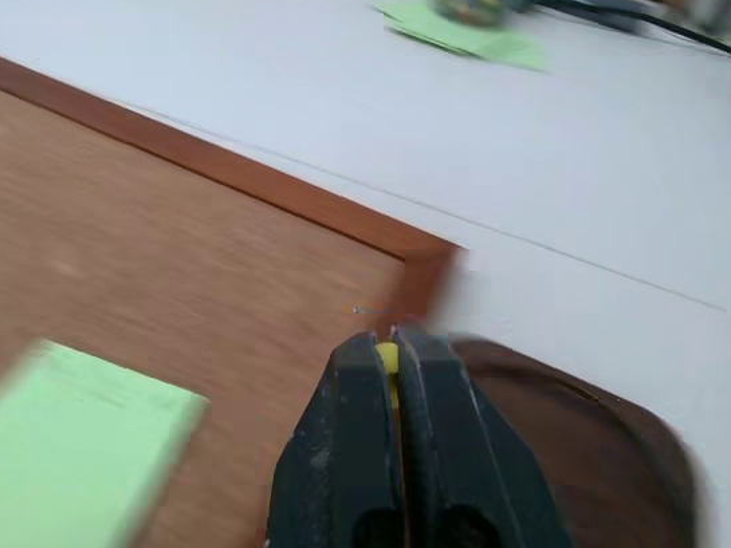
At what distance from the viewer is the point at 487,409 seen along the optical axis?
7.1 cm

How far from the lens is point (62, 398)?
0.14 m

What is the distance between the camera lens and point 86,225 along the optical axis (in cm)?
18.0

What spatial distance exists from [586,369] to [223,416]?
0.12 meters

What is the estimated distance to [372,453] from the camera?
2.48 inches

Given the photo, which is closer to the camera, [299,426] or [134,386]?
[299,426]

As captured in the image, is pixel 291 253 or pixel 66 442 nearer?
pixel 66 442

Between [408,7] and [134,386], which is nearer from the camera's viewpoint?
[134,386]

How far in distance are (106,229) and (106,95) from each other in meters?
0.10

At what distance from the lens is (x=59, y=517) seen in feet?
0.39

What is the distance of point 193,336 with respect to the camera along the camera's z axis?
0.16 metres

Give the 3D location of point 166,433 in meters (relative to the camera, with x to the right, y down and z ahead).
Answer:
(-0.053, 0.043, 0.136)

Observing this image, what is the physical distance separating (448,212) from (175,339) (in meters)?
0.13

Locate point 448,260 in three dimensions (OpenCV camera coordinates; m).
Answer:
(0.030, -0.005, 0.196)

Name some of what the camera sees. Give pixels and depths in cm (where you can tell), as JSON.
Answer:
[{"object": "tray", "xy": [609, 440], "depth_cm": 16.0}, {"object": "yellow pushpin", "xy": [388, 359]}]

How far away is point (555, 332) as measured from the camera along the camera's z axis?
196mm

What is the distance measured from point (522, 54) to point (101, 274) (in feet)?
1.04

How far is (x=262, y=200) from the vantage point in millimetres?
203
